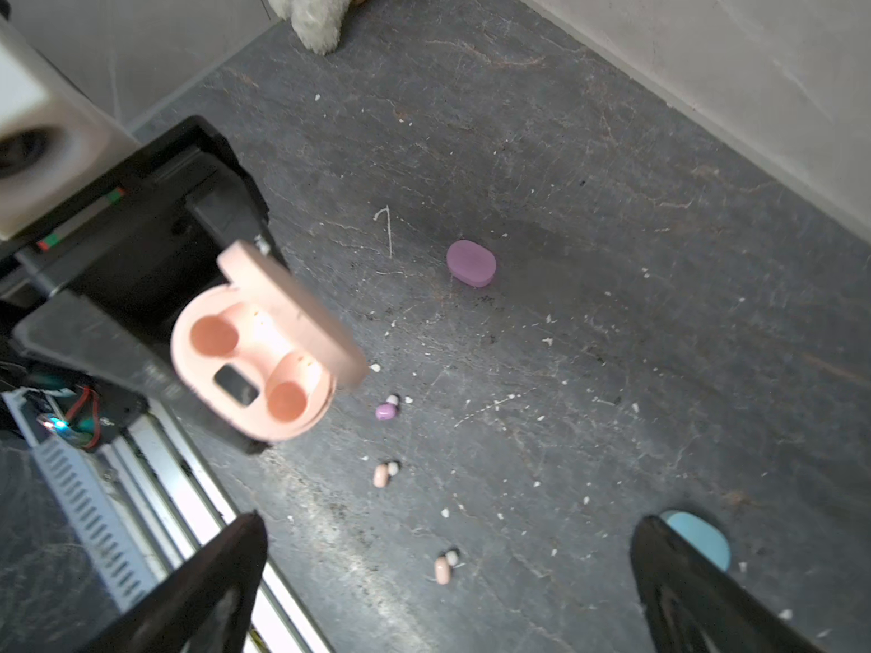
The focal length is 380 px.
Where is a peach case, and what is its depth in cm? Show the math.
Pixel: (255, 325)
Endpoints: (201, 293), (324, 412)
Apparent size = √((324 − 201)² + (412 − 293)²) = 171 px
Actual size ≈ 5.8 cm
Depth = focal length × actual size / apparent size = 380 × 5.8 / 171 = 12.9 cm
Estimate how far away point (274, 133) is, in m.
0.516
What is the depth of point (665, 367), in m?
0.418
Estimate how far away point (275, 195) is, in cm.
48.9
